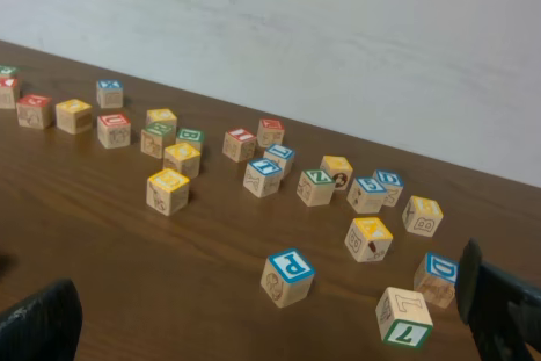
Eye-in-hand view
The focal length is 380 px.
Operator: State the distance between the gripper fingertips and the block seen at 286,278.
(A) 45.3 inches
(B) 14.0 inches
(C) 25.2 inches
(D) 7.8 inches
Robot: D
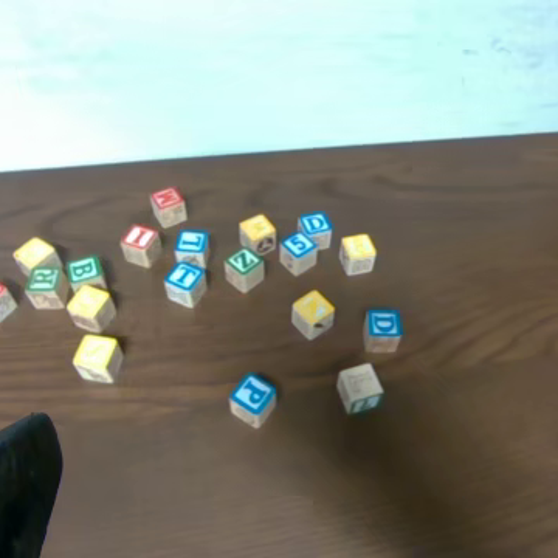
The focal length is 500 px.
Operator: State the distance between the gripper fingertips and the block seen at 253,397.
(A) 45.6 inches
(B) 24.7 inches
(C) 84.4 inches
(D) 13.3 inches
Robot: D
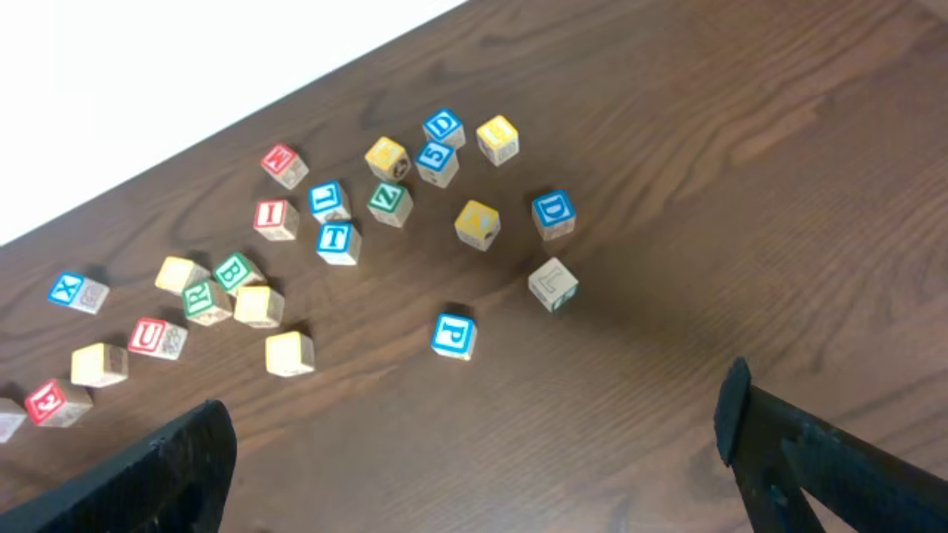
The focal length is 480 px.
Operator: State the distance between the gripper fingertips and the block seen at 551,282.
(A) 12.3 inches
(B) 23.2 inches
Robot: A
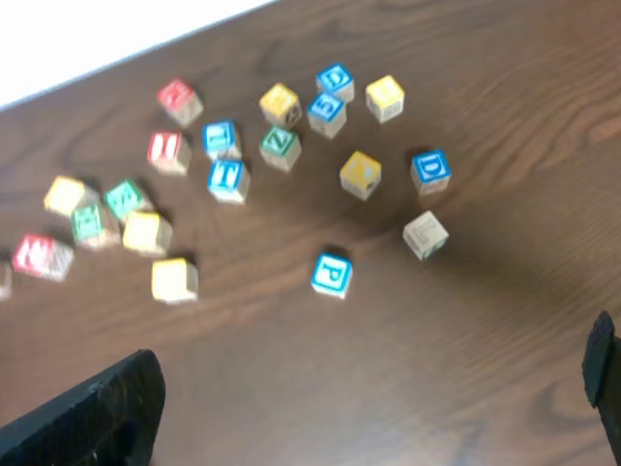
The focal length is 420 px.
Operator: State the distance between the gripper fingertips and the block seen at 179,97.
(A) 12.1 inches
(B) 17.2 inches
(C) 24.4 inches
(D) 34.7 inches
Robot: B
